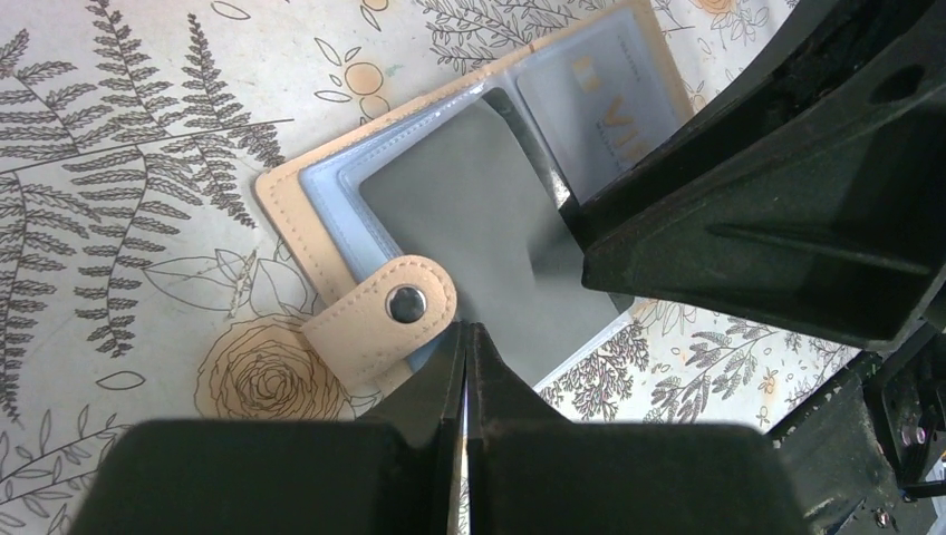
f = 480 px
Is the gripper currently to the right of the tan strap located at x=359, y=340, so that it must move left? yes
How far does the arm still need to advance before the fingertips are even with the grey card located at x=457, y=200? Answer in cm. Roughly 3.5 cm.
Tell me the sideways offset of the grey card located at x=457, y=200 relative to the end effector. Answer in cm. Best guess: 0.4 cm to the left.
